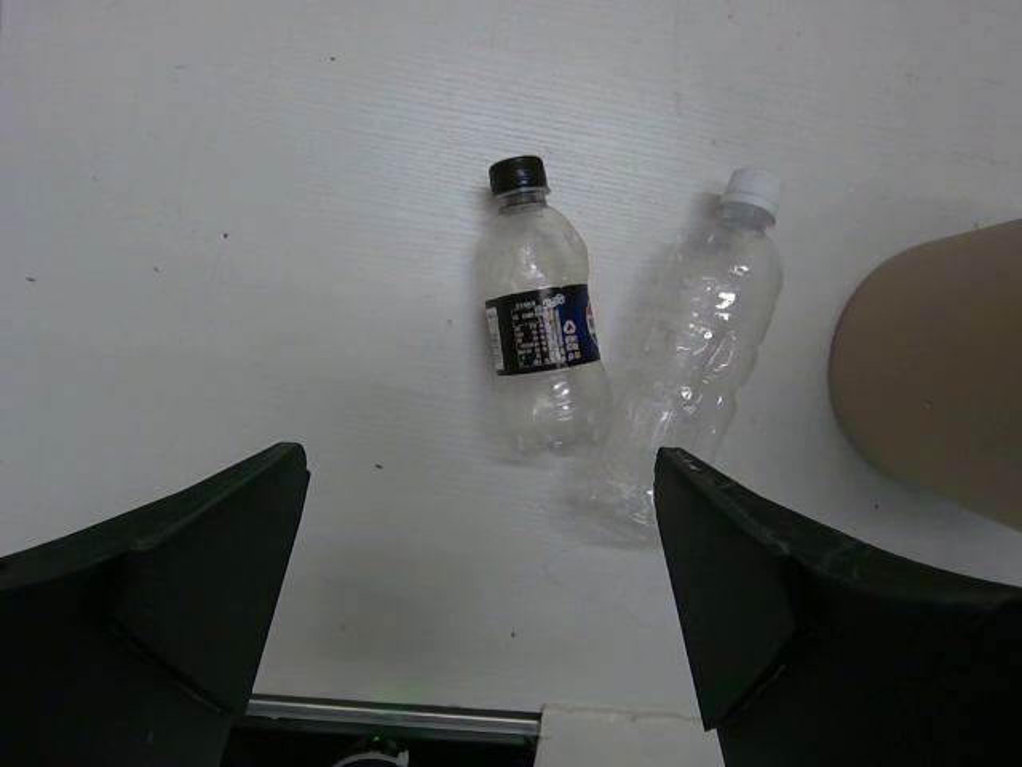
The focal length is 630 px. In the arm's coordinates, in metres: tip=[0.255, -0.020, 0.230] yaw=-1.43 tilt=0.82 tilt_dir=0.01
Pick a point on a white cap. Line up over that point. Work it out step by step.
White cap: pixel (757, 187)
Spot straight below the gripper: (443, 391)
Gap right in the image ≈ 0.166 m
Gap up in the image ≈ 0.111 m
Image right, in the arm's axes = (cos(yaw), sin(yaw)) = (cos(-1.43), sin(-1.43)) = (0.140, -0.990)
Image up, in the arm's axes = (-sin(yaw), cos(yaw)) = (0.990, 0.140)
Move = gap right × image right + gap up × image up = 0.166 × (0.140, -0.990) + 0.111 × (0.990, 0.140) = (0.133, -0.149) m
Target = tip + move = (0.255, -0.020) + (0.133, -0.149) = (0.388, -0.169) m
Distance to move = √(0.133² + (-0.149)²) = 0.200 m
Lined up before the move (within 0.02 m)? 0.200 ≥ 0.02, so no
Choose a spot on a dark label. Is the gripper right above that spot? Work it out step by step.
Dark label: pixel (540, 328)
Spot straight below the gripper: (443, 391)
Gap right in the image ≈ 0.046 m
Gap up in the image ≈ 0.035 m
Image right, in the arm's axes = (cos(yaw), sin(yaw)) = (cos(-1.43), sin(-1.43)) = (0.140, -0.990)
Image up, in the arm's axes = (-sin(yaw), cos(yaw)) = (0.990, 0.140)
Move = gap right × image right + gap up × image up = 0.046 × (0.140, -0.990) + 0.035 × (0.990, 0.140) = (0.041, -0.041) m
Target = tip + move = (0.255, -0.020) + (0.041, -0.041) = (0.296, -0.061) m
Distance to move = √(0.041² + (-0.041)²) = 0.058 m
Lined up (within 0.02 m)? 0.058 ≥ 0.02, so no
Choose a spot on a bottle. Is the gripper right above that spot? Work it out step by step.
Bottle: pixel (534, 256)
Spot straight below the gripper: (443, 391)
Gap right in the image ≈ 0.043 m
Gap up in the image ≈ 0.072 m
Image right, in the arm's axes = (cos(yaw), sin(yaw)) = (cos(-1.43), sin(-1.43)) = (0.140, -0.990)
Image up, in the arm's axes = (-sin(yaw), cos(yaw)) = (0.990, 0.140)
Move = gap right × image right + gap up × image up = 0.043 × (0.140, -0.990) + 0.072 × (0.990, 0.140) = (0.077, -0.032) m
Target = tip + move = (0.255, -0.020) + (0.077, -0.032) = (0.332, -0.052) m
Distance to move = √(0.077² + (-0.032)²) = 0.083 m
Lined up (within 0.02 m)? 0.083 ≥ 0.02, so no
